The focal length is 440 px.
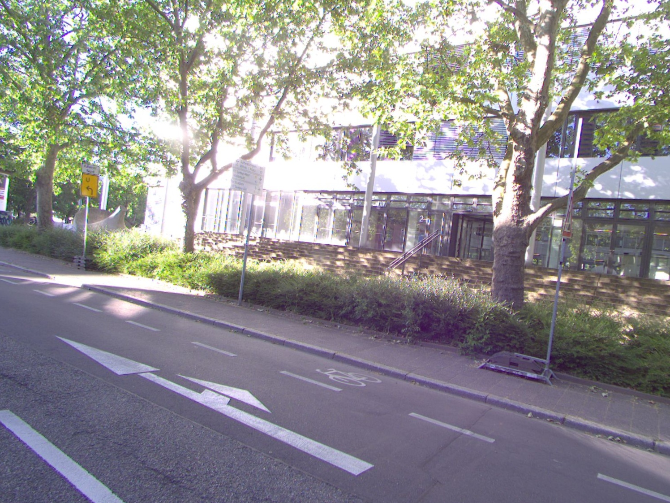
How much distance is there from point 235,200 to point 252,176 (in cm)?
2550

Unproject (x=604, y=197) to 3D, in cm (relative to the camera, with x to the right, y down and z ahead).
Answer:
(1144, -221, 1796)

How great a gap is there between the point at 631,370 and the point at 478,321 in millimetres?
2568

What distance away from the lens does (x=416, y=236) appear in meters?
24.3

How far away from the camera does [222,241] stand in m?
24.8

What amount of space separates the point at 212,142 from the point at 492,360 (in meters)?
12.6

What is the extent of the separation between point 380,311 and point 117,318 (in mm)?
5052

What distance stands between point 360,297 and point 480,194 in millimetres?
13754

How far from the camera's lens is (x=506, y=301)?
327 inches

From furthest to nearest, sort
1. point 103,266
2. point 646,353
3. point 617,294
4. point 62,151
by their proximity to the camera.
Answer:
point 62,151 → point 103,266 → point 617,294 → point 646,353

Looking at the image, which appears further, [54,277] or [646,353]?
[54,277]

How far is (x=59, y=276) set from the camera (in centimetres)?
1376

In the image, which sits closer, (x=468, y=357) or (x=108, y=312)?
(x=468, y=357)

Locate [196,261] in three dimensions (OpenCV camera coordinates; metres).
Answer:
(-4.24, 0.30, 14.09)

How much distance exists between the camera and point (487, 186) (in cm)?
2105

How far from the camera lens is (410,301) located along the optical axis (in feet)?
27.9

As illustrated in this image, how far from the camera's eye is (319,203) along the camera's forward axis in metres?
27.3

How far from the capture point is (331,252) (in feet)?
66.9

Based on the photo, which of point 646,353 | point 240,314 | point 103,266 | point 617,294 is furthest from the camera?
point 103,266

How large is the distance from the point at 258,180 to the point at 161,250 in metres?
6.36

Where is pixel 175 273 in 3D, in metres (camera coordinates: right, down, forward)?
(-4.63, 0.63, 13.40)

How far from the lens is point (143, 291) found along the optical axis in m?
12.4

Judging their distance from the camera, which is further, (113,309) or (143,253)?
(143,253)
